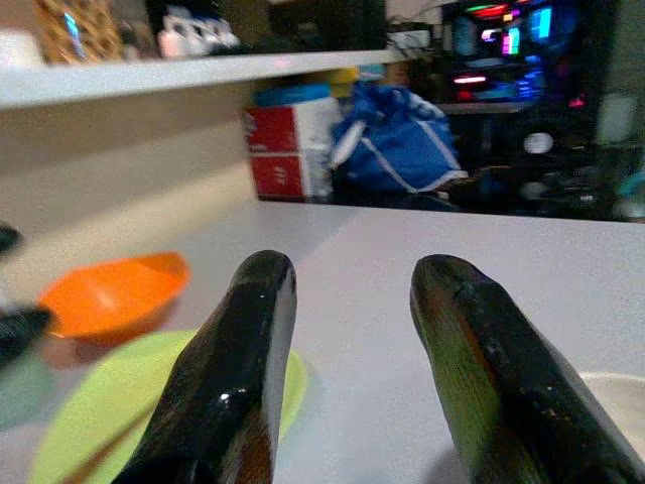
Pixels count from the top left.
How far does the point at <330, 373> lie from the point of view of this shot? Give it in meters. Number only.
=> 0.374
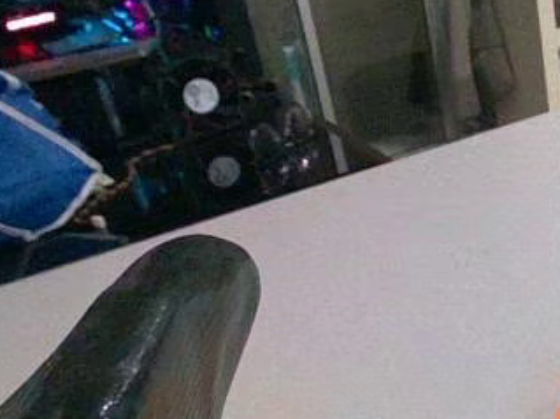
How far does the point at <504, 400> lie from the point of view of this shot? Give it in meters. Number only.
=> 0.329
